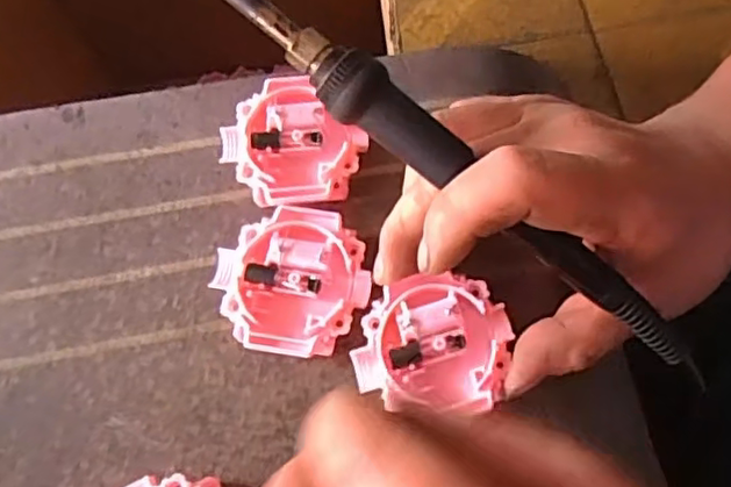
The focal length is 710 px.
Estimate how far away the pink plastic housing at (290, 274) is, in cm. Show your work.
Opposite edges: (209, 286), (372, 285)
Physical size ≈ 6.0 cm
Size in the image = √((372 − 209)² + (286 − 285)²) = 163 px
Depth = focal length × physical size ÷ size in the image = 710 × 6.0 ÷ 163 = 26.1 cm
